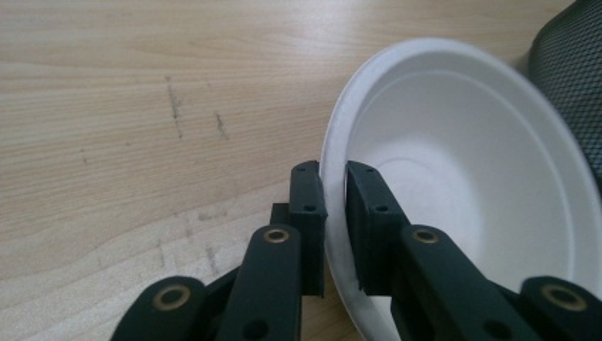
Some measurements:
Of the point at (161, 186) and the point at (372, 274), the one in front from the camera's view is the point at (372, 274).
The depth of the point at (256, 144) is 166 millimeters.
The distance between the camera and the point at (399, 91) comes out to 166 millimeters.
